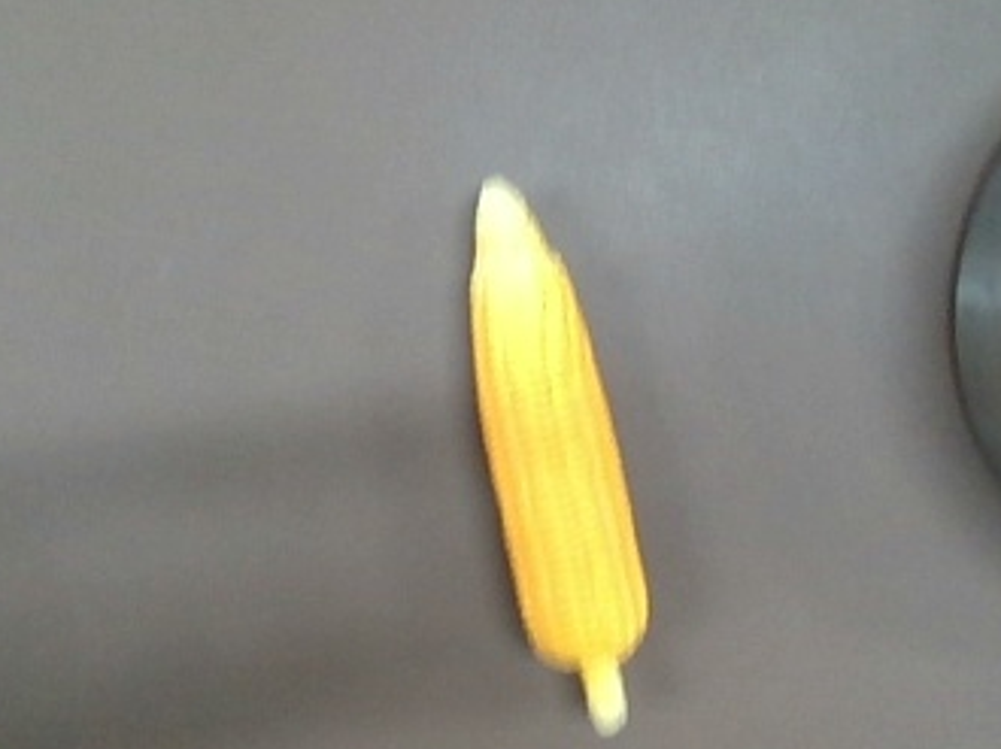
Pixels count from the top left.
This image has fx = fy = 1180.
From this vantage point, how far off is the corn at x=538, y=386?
42.6 centimetres
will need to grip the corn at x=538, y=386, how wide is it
4.8 centimetres
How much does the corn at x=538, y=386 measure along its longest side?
21.6 centimetres
